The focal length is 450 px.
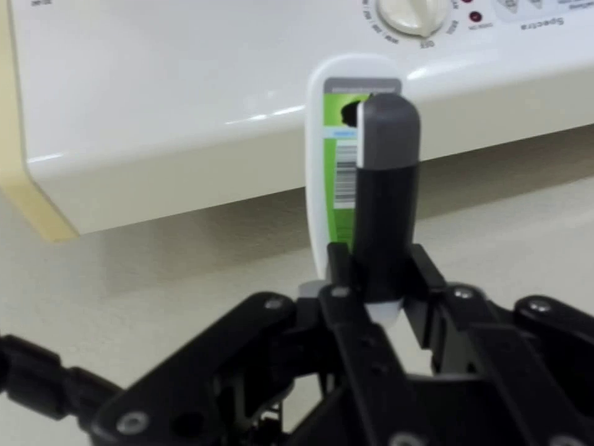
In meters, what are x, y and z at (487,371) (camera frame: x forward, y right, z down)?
(0.090, 0.038, 0.029)

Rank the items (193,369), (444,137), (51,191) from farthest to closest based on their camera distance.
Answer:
(444,137)
(51,191)
(193,369)

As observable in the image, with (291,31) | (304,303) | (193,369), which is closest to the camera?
(193,369)

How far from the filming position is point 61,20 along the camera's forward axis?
307mm

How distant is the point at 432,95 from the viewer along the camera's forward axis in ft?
1.032

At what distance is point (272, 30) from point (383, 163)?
0.725ft

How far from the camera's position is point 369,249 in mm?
146

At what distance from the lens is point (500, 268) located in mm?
462

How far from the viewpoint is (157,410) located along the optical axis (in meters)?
0.083

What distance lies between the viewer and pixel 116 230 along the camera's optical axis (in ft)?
1.632

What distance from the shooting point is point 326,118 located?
6.52 inches

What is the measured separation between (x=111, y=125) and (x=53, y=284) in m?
0.264

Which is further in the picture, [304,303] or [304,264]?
[304,264]

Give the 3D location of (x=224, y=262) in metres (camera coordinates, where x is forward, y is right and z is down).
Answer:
(0.474, -0.076, 0.042)

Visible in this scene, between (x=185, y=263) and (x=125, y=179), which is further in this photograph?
(x=185, y=263)

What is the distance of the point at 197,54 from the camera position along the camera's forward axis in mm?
307

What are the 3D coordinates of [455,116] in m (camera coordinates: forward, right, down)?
(0.334, 0.116, -0.078)

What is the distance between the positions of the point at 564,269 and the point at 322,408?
1.499ft

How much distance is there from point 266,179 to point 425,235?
219mm

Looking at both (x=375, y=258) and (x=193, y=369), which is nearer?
(x=193, y=369)

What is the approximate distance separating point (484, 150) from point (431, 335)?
1.463 ft

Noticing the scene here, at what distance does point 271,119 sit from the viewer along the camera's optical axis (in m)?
0.299

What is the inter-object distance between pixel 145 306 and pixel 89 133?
223mm
